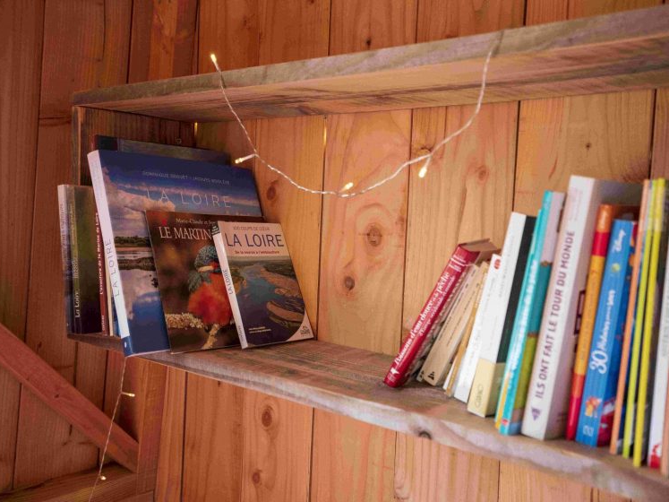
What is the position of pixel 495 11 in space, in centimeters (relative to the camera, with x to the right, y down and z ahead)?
(23, -35, 91)

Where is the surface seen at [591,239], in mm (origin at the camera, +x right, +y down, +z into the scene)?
(262, -11, 640)

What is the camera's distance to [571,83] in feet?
2.54

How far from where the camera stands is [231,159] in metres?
1.25

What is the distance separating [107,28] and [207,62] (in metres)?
0.21

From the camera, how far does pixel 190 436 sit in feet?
4.41

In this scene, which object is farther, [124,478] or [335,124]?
[124,478]

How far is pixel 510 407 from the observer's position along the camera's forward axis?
2.15ft

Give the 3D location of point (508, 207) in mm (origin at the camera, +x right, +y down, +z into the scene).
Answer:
(249, -62, 904)

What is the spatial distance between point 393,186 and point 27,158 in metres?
0.69

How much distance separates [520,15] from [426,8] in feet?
0.52

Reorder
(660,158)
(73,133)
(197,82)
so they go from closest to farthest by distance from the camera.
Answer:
1. (660,158)
2. (197,82)
3. (73,133)

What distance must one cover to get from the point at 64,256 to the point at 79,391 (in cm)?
33

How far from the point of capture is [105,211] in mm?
1005

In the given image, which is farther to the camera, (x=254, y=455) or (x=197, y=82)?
(x=254, y=455)

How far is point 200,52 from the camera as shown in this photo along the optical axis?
1.31 m

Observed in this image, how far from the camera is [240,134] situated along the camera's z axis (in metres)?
1.24

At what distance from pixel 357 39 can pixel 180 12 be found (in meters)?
0.44

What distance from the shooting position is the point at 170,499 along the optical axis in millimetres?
1371

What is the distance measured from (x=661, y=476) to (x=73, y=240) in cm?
93

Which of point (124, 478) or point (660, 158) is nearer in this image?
point (660, 158)

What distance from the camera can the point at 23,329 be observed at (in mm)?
1181

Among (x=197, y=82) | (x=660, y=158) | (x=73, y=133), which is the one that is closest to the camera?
(x=660, y=158)
